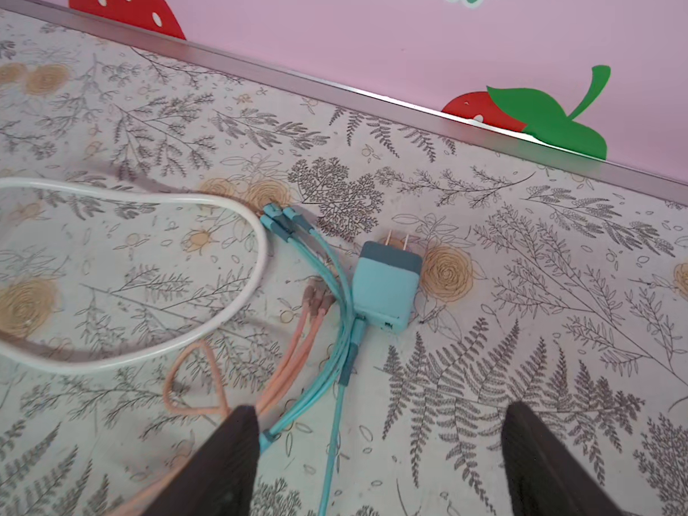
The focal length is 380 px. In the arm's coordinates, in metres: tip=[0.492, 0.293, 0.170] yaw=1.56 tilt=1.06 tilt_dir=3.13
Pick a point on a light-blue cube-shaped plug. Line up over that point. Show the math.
Light-blue cube-shaped plug: pixel (384, 291)
Going straight down, the gripper lands at: (376, 460)
Offset right in the picture: about 0.005 m
Offset up in the picture: about 0.083 m
Picture right, in the arm's axes = (cos(yaw), sin(yaw)) = (cos(1.56), sin(1.56)) = (0.011, 1.000)
Picture up, in the arm's axes = (-sin(yaw), cos(yaw)) = (-1.000, 0.011)
Move = offset right * picture right + offset up * picture up = 0.005 * (0.011, 1.000) + 0.083 * (-1.000, 0.011) = (-0.083, 0.006) m
New position = tip + move = (0.492, 0.293) + (-0.083, 0.006) = (0.409, 0.299) m
Distance to move = sqrt((-0.083)^2 + 0.006^2) = 0.083 m
Lined up before moving (within 0.02 m)? 0.083 >= 0.02, so no
